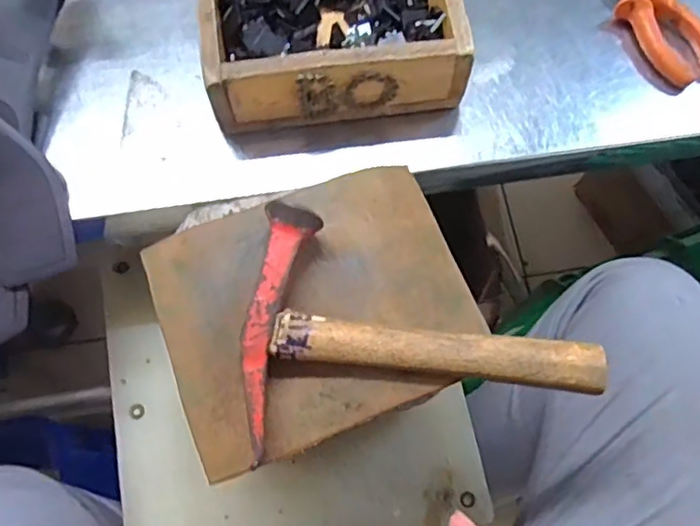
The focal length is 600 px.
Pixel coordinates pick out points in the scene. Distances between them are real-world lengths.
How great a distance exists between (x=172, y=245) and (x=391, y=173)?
148 mm

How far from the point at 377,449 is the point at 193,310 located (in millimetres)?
203

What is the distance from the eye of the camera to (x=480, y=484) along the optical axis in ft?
1.55

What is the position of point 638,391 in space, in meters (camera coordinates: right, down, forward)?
(0.220, 0.098, 0.447)

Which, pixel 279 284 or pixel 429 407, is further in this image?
pixel 429 407

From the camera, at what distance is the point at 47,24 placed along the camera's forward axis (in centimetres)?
43.6

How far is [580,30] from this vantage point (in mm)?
481

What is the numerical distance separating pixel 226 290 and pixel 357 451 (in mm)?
193

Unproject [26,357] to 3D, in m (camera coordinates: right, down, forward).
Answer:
(-0.595, 0.176, 1.115)

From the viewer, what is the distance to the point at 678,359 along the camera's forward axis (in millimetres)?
447

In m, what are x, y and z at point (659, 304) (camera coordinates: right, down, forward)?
(0.242, 0.033, 0.461)

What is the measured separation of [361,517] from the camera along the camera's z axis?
0.46 m

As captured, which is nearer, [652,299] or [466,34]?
[466,34]

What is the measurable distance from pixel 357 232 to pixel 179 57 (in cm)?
21.0

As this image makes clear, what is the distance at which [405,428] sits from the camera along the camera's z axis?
48.2 centimetres

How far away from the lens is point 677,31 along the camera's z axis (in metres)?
0.47

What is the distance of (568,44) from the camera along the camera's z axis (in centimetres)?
47.4

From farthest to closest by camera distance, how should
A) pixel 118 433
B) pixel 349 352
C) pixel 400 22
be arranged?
pixel 118 433
pixel 400 22
pixel 349 352

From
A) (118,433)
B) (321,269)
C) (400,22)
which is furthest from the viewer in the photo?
(118,433)

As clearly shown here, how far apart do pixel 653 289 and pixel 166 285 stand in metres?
0.36

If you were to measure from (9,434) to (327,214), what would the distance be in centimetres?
65.6

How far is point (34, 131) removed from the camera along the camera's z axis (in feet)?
1.40

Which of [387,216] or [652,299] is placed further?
[652,299]
